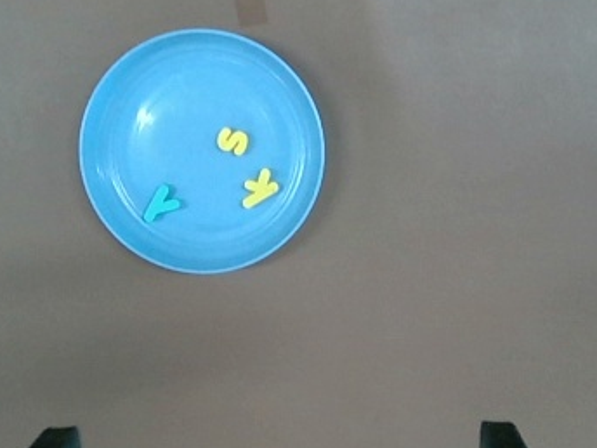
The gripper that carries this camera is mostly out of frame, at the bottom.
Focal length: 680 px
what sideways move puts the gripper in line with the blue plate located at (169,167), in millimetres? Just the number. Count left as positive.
122
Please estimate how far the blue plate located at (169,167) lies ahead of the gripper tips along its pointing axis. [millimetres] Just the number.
403
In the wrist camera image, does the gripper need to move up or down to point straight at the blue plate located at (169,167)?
up
